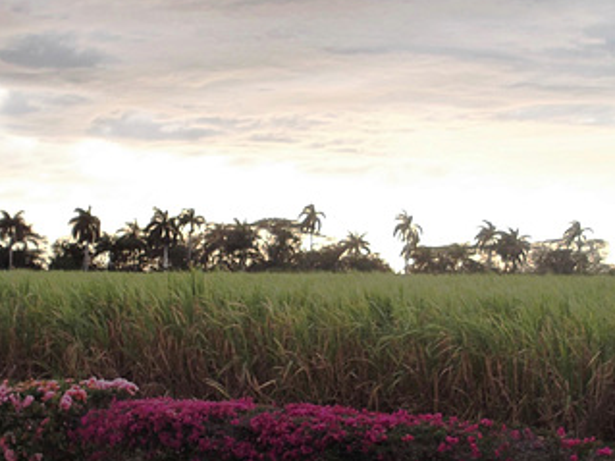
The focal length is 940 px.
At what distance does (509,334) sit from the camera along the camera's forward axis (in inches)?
352

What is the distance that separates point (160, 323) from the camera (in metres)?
11.1

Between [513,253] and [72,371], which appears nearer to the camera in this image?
[72,371]

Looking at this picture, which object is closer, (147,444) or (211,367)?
(147,444)

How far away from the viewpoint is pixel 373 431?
559 centimetres

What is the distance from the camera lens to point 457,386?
911 centimetres

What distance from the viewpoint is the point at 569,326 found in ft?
29.8

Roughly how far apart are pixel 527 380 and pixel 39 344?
265 inches

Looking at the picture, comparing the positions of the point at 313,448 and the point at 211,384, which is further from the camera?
the point at 211,384

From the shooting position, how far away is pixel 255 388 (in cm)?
993

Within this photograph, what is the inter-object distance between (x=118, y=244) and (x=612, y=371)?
66.1 m

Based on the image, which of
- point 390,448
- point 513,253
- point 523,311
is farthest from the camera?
point 513,253

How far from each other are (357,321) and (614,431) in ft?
8.76

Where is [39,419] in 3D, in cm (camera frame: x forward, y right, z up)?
(672, -196, -138)

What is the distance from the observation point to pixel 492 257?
48.5m

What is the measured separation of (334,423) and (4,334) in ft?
27.8

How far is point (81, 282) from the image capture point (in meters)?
14.1

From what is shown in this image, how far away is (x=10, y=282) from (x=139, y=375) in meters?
4.46

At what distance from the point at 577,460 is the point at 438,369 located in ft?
12.8

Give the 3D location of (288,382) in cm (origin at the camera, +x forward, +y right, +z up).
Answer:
(971, -20, -157)

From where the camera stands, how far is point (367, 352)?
31.7 ft

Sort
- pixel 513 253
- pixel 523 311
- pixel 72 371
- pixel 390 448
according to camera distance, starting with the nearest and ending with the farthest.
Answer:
pixel 390 448 < pixel 523 311 < pixel 72 371 < pixel 513 253

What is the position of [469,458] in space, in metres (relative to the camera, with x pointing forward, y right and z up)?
(5.33, 0.90, -1.27)
